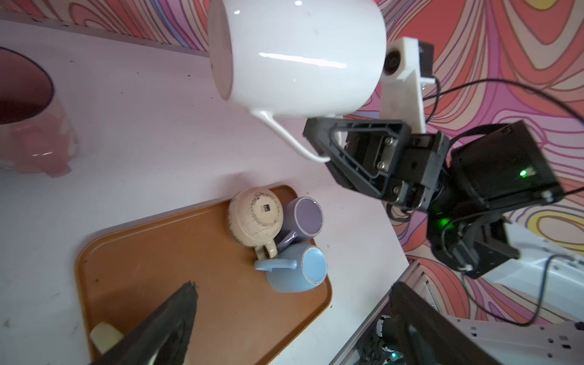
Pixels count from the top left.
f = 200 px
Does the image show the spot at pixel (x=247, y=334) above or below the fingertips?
below

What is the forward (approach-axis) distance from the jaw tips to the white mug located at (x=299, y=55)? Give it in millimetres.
69 mm

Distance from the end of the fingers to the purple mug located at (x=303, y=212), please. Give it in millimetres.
299 mm

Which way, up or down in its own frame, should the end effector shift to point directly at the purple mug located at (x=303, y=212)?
down

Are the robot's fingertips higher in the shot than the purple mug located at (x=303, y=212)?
no

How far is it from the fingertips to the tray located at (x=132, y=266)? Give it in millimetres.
309 mm

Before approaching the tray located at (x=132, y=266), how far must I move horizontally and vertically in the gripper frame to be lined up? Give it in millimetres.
left: 229 mm, down: 148 mm

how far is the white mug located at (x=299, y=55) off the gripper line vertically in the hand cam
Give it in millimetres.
up: 94 mm

